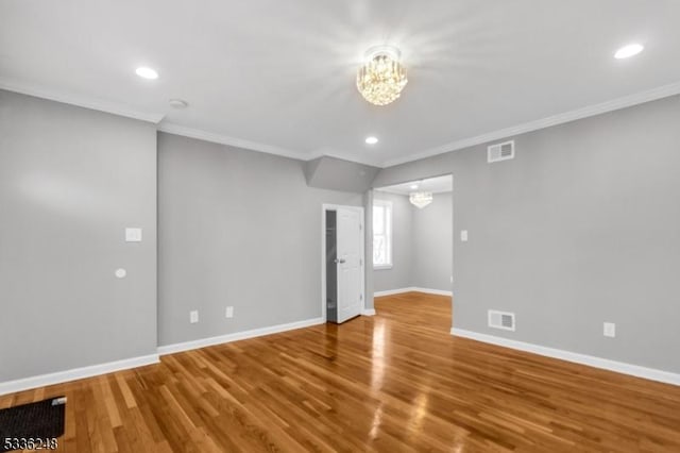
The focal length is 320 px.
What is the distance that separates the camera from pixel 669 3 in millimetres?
1907

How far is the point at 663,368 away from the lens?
3020 millimetres

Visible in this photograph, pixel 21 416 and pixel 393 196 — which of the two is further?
pixel 393 196

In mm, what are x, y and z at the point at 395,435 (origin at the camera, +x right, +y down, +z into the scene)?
(386, 1446, 2182)

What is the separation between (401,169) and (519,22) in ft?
11.5

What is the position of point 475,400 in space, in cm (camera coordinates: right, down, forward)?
(115, 147, 267)

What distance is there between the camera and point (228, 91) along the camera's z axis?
3041 millimetres

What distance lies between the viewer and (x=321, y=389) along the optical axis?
9.41 ft

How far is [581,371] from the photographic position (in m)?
3.28

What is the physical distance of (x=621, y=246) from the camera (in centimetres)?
330

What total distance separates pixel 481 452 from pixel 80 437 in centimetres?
270

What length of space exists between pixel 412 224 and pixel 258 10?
7413 millimetres

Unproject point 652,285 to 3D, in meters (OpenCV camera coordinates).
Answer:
(3.09, 0.58, 3.11)

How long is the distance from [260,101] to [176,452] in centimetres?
301

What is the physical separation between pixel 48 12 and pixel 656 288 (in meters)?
5.41

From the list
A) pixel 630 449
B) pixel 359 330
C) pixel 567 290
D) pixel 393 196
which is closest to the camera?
pixel 630 449

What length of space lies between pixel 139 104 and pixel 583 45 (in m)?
4.02

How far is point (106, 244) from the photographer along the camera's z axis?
129 inches

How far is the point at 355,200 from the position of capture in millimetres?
6055

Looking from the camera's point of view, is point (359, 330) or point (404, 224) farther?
point (404, 224)

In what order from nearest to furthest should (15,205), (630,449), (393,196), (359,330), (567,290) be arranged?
(630,449)
(15,205)
(567,290)
(359,330)
(393,196)

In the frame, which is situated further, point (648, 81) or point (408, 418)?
point (648, 81)

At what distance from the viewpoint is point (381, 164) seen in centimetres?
577
